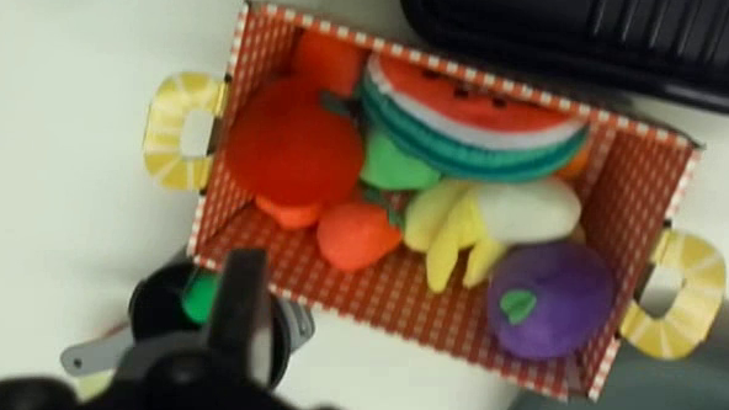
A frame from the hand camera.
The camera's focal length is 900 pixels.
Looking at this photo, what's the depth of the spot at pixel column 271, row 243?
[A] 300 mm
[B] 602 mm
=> B
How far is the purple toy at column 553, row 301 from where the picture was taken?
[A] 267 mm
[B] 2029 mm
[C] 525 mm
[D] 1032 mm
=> C
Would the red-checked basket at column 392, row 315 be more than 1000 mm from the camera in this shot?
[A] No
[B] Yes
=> A
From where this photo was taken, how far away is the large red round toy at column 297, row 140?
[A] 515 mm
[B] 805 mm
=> A
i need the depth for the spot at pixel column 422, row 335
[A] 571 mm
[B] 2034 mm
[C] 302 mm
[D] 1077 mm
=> A
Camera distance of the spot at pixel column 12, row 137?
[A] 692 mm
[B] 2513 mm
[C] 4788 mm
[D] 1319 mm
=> A
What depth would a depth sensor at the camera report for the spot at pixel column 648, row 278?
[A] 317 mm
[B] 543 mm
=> B
